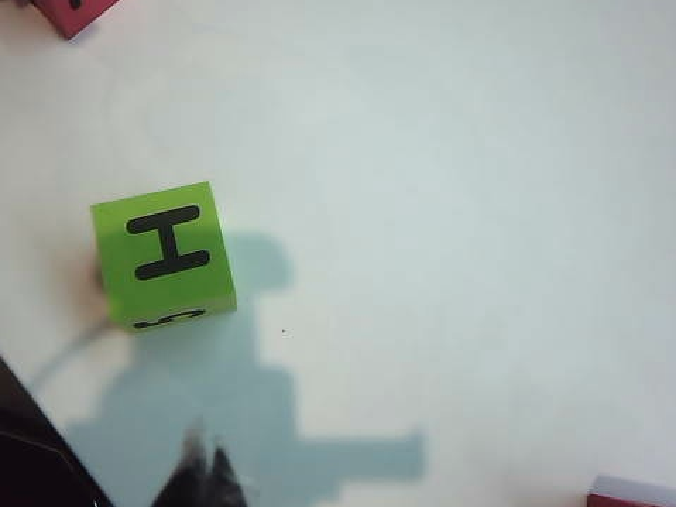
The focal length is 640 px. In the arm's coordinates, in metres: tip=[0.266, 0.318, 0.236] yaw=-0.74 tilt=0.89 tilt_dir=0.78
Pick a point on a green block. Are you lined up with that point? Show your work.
Green block: at (164, 263)
Going straight down, the gripper lands at: (223, 445)
Gap right in the image ≈ -0.026 m
Gap up in the image ≈ 0.070 m
Image right, in the arm's axes = (cos(yaw), sin(yaw)) = (cos(-0.74), sin(-0.74)) = (0.738, -0.674)
Image up, in the arm's axes = (-sin(yaw), cos(yaw)) = (0.674, 0.738)
Move = gap right · image right + gap up · image up = -0.026 · (0.738, -0.674) + 0.070 · (0.674, 0.738) = (0.028, 0.069) m
Goal = tip + move = (0.266, 0.318) + (0.028, 0.069) = (0.294, 0.387) m
Distance to move = √(0.028² + 0.069²) = 0.074 m
Lined up (within 0.02 m)? 0.074 ≥ 0.02, so no
